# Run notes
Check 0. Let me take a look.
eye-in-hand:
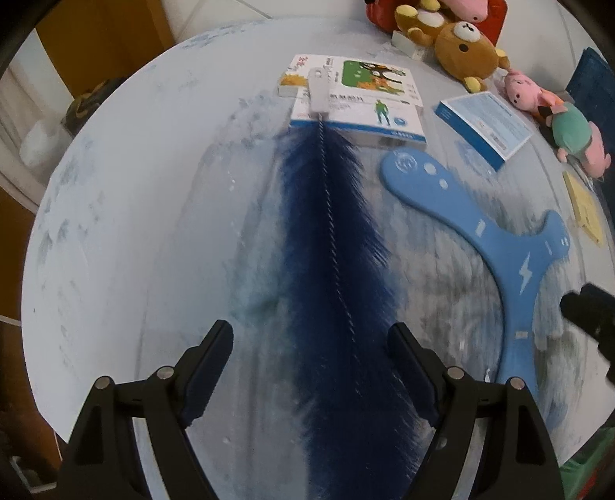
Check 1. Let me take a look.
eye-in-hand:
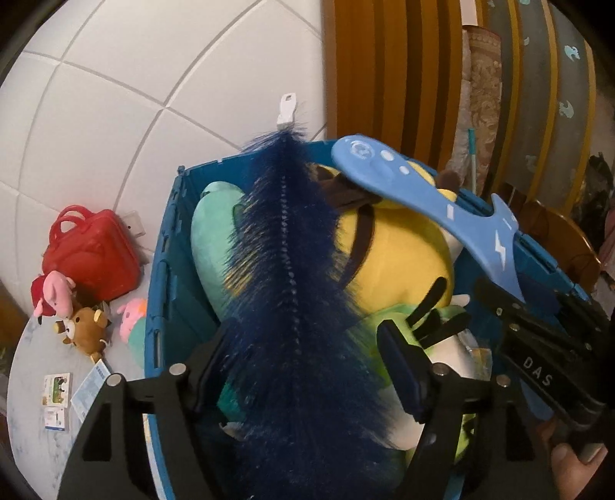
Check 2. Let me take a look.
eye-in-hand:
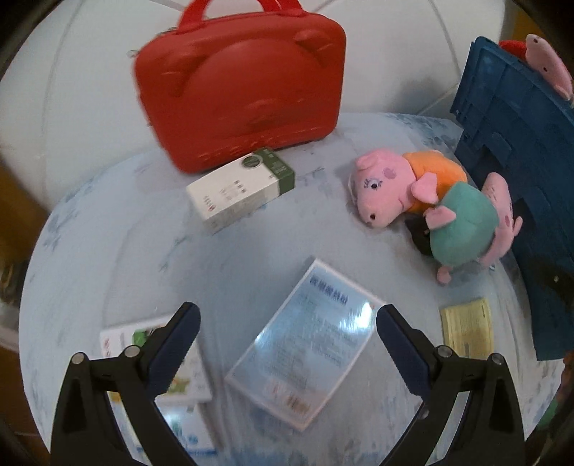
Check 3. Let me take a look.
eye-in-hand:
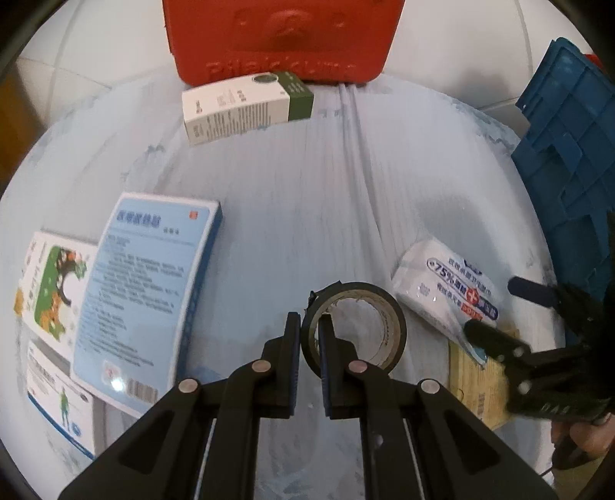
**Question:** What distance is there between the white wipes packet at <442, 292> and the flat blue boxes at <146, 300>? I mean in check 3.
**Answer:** 20.2 cm

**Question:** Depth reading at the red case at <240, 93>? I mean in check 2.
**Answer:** 20.7 cm

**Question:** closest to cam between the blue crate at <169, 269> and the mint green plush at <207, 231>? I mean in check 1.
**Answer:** the blue crate

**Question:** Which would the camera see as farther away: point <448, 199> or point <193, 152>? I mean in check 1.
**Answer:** point <193, 152>

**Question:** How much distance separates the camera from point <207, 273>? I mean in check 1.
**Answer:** 23.6 cm

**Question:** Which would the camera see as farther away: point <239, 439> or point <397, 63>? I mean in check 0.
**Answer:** point <397, 63>

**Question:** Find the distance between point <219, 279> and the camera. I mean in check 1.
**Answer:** 22.7 cm

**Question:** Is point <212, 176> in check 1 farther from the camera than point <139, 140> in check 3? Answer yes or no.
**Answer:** yes

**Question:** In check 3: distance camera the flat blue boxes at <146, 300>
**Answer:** 12.7 cm

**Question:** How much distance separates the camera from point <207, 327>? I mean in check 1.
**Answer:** 23.4 cm

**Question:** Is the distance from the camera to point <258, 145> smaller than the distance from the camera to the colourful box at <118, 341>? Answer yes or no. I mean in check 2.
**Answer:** no

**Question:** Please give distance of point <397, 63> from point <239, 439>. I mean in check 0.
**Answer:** 46.5 cm

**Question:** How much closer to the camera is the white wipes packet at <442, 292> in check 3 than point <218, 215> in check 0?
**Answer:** 2.3 cm

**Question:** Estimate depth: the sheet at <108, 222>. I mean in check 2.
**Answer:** 28.5 cm

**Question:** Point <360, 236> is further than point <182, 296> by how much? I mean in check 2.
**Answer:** 3.6 cm

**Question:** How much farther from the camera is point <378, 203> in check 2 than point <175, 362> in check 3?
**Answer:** 12.8 cm

